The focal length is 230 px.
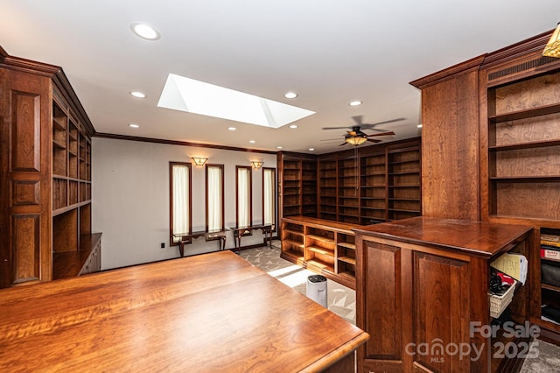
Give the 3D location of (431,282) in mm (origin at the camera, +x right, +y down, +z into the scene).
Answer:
(922, 582, 1425)

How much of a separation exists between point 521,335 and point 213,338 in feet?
8.18

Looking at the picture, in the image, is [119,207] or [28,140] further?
[119,207]

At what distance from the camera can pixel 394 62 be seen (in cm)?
203

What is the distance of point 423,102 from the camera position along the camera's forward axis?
245cm

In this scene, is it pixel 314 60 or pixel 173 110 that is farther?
pixel 173 110

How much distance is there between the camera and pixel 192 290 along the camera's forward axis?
3.49 feet

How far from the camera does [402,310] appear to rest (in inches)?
61.6

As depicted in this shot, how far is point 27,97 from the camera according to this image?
199 cm

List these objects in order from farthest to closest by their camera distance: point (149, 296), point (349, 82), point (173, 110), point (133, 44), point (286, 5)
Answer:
point (173, 110) > point (349, 82) > point (133, 44) > point (286, 5) > point (149, 296)

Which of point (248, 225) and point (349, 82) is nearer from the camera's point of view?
point (349, 82)

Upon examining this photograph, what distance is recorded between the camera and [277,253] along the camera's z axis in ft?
18.4

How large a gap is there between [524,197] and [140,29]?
3376 mm

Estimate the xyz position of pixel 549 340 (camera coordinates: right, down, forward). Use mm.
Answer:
(2197, 1254, 1916)

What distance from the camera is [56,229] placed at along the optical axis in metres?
3.18

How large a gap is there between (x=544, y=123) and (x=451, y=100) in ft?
2.37

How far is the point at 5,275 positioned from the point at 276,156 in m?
5.56

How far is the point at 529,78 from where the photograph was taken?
1.93 m

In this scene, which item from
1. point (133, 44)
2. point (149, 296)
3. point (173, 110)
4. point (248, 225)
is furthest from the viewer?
point (248, 225)

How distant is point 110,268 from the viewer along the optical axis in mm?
4480

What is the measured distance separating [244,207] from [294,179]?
1871 millimetres

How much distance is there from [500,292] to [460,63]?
6.15ft

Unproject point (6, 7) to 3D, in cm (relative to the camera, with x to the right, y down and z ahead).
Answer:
(-162, -106, 139)
